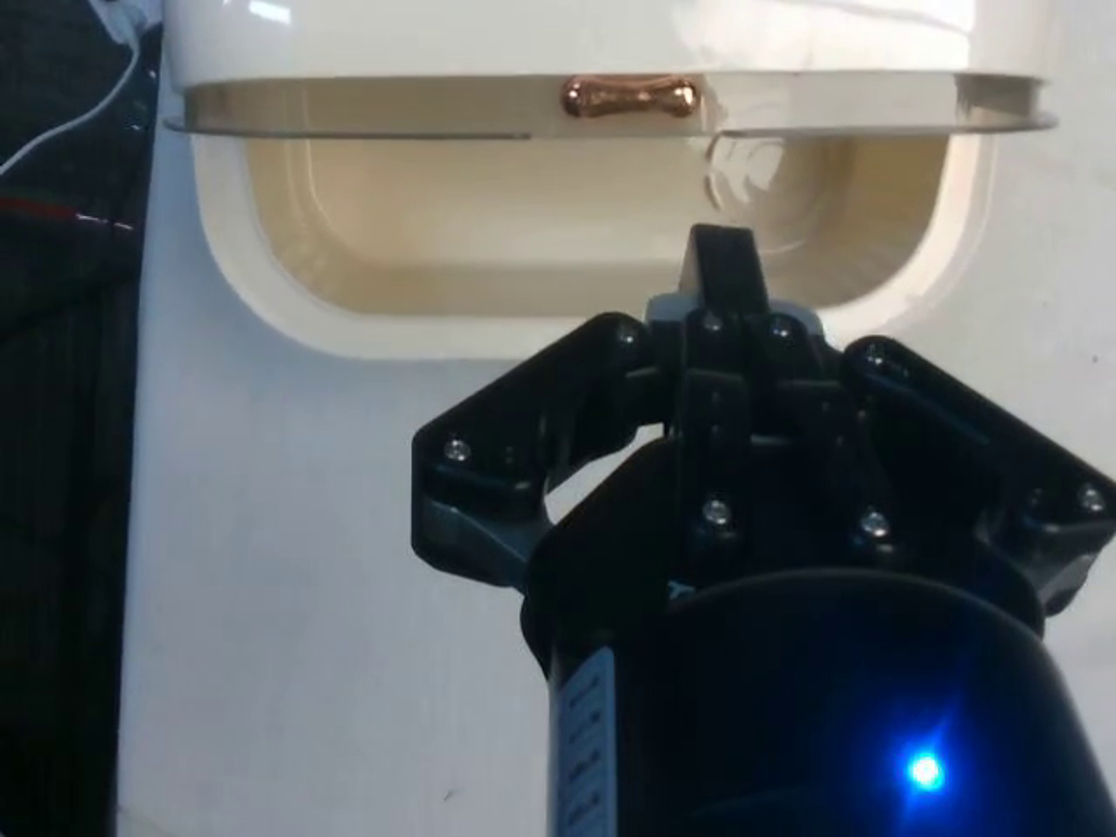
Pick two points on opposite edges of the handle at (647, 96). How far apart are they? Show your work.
True span ≈ 4.4 cm
Edges: (562, 96), (700, 96)
Span in the image = 700 - 562 = 138 px
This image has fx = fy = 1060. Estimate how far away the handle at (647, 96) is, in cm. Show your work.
Distance = focal length * true span / span in the image = 1060 * 4.4 / 138 = 33.8 cm
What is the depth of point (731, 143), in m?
0.595
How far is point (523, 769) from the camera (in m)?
0.724
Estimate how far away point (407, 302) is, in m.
0.543
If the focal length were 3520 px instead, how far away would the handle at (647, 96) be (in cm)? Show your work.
Distance = focal length * true span / span in the image = 3520 * 4.4 / 138 = 112.2 cm
